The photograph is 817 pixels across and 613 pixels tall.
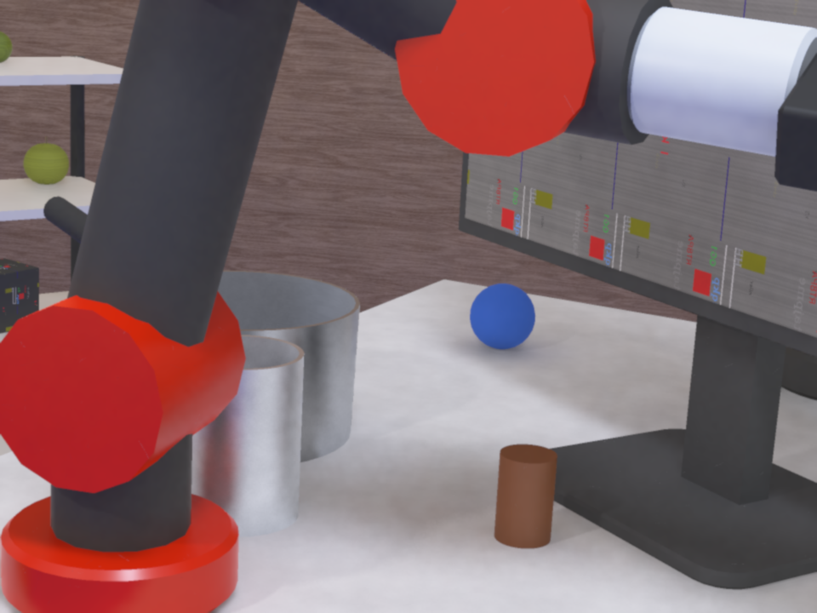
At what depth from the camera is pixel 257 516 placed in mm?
900

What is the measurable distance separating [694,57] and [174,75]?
0.240 metres

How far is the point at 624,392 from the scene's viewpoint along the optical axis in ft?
4.002

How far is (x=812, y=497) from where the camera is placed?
985 millimetres

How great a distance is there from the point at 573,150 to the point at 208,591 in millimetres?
430

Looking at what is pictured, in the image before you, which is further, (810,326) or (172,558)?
(810,326)

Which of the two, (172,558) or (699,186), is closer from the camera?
(172,558)

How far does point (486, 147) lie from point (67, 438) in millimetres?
251

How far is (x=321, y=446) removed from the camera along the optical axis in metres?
1.038

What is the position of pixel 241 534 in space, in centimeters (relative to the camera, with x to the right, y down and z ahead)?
(-9.8, 13.4, 90.0)

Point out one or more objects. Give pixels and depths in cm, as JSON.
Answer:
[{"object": "mug", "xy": [256, 442], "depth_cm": 88.8}, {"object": "ball", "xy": [502, 316], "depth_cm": 129.4}]

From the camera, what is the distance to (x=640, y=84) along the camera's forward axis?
707 mm

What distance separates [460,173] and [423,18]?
262.9 cm

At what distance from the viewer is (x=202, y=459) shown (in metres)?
0.893

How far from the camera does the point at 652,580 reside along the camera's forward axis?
871 millimetres

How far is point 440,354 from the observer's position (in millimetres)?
1300

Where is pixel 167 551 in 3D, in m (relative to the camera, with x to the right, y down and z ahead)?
(-0.125, 0.126, 0.790)

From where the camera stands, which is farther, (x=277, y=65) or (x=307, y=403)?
(x=307, y=403)
